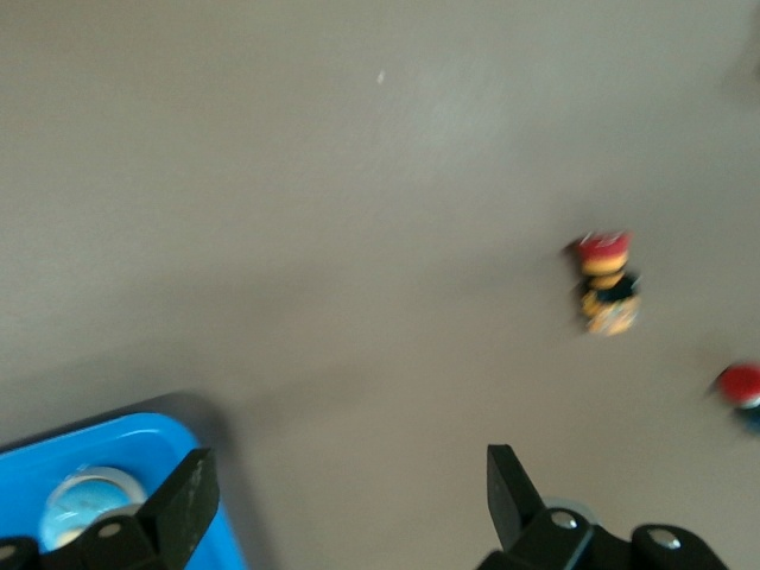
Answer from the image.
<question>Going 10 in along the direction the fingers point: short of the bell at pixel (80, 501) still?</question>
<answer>No.</answer>
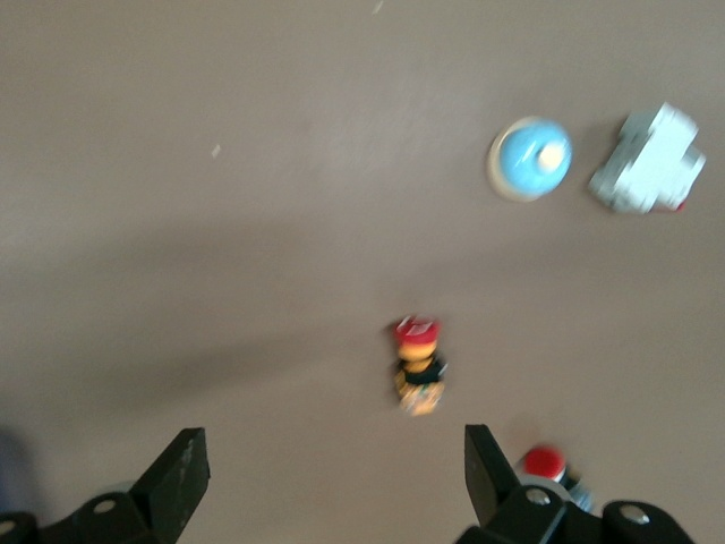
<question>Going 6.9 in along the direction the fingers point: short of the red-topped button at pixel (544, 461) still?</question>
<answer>Yes.</answer>
